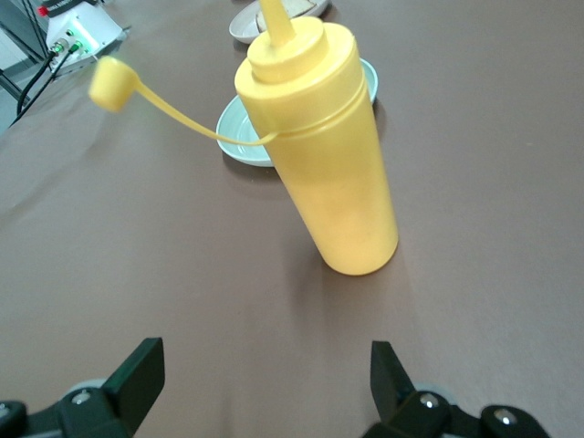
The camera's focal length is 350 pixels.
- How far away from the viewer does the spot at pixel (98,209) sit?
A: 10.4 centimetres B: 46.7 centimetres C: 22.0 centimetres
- B
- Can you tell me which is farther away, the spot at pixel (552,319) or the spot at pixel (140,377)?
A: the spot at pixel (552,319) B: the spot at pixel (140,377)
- A
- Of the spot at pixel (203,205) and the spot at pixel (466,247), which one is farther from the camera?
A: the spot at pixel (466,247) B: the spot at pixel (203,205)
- B
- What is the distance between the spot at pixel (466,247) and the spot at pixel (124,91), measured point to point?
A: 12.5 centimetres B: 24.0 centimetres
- B
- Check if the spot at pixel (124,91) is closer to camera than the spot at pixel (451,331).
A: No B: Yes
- B
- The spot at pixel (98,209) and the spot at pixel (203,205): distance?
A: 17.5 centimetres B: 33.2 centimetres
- A
